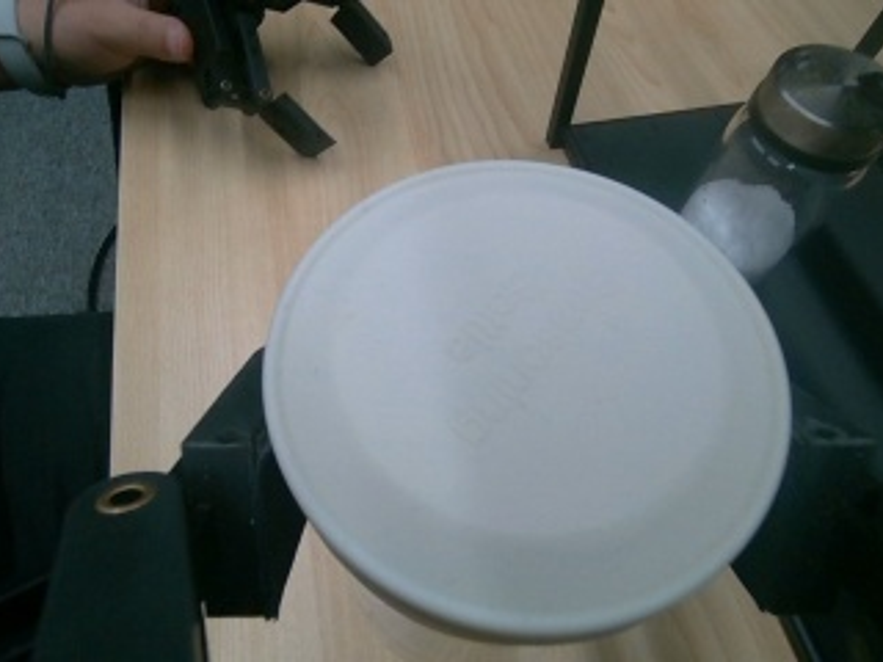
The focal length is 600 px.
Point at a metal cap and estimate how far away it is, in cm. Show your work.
Position in the image: (831, 103)
Endpoints: (779, 59), (882, 146)
Span in pixels = √((882 − 779)² + (146 − 59)²) = 135 px
Actual span ≈ 5.1 cm
Depth = focal length × actual span / span in pixels = 600 × 5.1 / 135 = 22.7 cm
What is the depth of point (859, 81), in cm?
22.9
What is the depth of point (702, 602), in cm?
24.0
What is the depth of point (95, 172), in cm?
108.3
